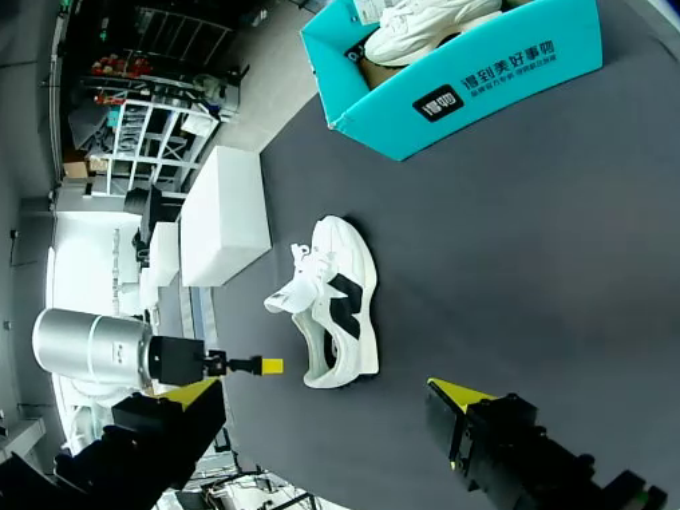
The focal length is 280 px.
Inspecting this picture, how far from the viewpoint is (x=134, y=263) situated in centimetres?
360.9

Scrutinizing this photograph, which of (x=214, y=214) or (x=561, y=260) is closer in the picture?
(x=561, y=260)

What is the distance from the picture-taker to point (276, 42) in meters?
2.42

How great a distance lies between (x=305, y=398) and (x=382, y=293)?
325 mm

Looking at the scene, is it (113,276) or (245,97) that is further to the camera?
(113,276)

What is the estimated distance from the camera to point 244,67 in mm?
2931

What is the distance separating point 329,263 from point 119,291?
4116 mm

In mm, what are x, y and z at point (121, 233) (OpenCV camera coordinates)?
(-3610, -454, 3634)

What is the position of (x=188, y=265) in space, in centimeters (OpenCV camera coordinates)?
(-48.7, 2.6, 81.1)

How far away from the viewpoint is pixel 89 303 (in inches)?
120.68

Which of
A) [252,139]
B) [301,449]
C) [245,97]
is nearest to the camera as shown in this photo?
[301,449]

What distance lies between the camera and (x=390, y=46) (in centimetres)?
38.1

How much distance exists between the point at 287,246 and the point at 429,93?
0.47m

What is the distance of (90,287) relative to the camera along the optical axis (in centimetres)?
315.4

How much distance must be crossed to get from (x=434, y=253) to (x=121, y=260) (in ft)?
15.39

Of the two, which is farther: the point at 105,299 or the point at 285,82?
the point at 105,299

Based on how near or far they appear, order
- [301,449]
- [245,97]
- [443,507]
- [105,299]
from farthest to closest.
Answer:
1. [105,299]
2. [245,97]
3. [301,449]
4. [443,507]

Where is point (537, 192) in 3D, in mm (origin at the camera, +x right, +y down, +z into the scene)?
(251, -86, 288)

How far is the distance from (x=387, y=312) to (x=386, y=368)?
9.6 cm

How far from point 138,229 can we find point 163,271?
3.43 metres

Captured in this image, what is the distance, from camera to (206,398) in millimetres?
81

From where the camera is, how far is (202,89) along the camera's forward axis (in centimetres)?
267.5

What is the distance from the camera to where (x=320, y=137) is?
58.9 centimetres
